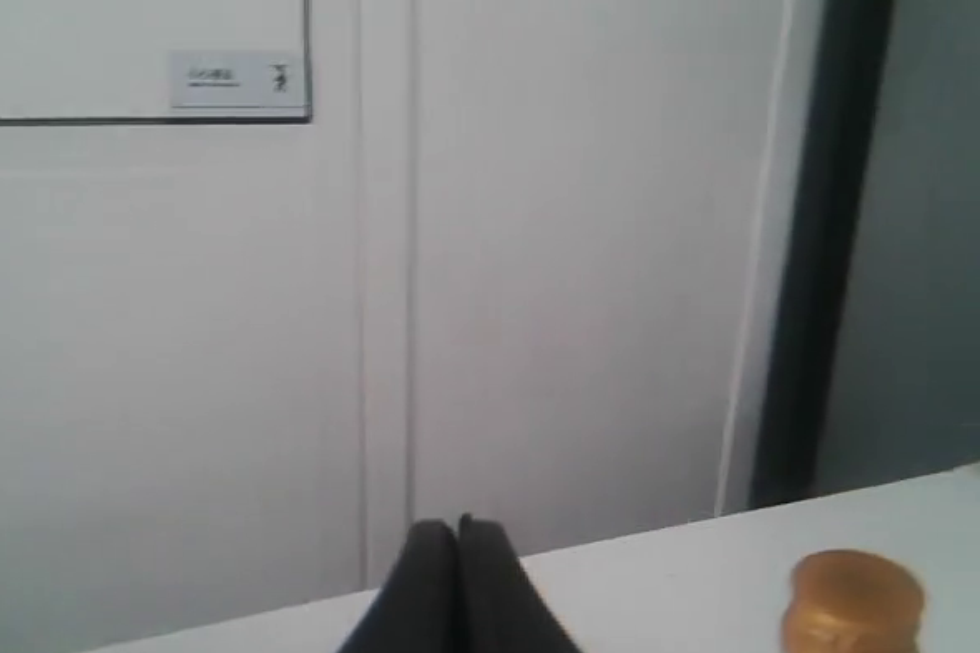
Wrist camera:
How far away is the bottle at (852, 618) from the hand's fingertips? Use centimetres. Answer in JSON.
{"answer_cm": 19.3}
